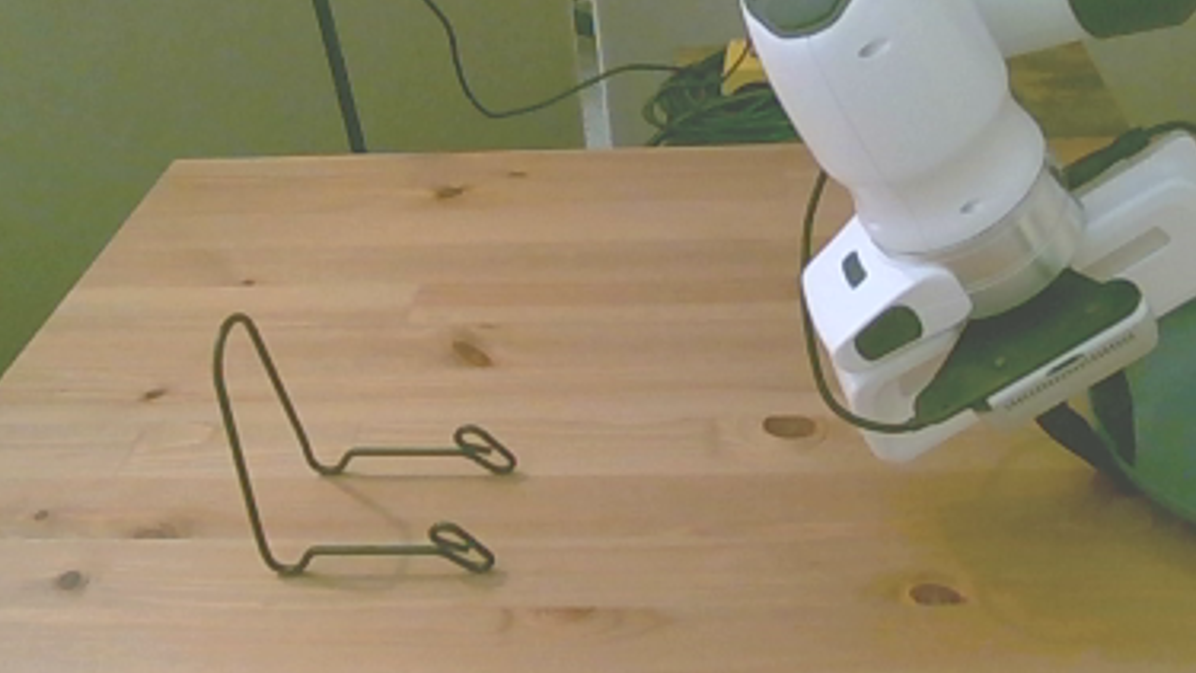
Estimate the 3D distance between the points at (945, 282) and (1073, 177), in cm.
8.0
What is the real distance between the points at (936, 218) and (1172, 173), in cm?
11.9
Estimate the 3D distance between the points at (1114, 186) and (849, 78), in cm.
16.1
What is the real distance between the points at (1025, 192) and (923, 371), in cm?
11.4
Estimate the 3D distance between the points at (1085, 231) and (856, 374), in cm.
12.1
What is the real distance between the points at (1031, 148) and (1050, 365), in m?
0.13
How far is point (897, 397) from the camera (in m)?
0.59
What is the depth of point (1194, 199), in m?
0.55
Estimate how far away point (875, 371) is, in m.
0.57
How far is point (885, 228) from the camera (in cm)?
52.6
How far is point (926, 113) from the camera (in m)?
0.47
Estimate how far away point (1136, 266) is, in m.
0.57
